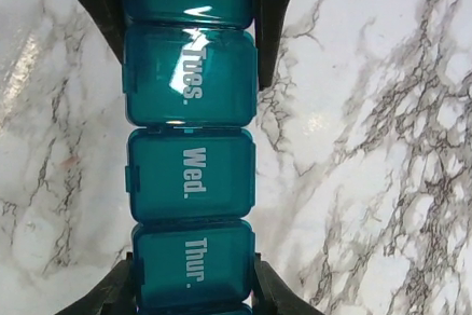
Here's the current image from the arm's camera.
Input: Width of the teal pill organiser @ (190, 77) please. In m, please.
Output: 0.028 metres
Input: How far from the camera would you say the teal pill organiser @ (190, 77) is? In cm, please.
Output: 12.3 centimetres
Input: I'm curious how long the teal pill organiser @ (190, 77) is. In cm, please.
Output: 4.0 centimetres
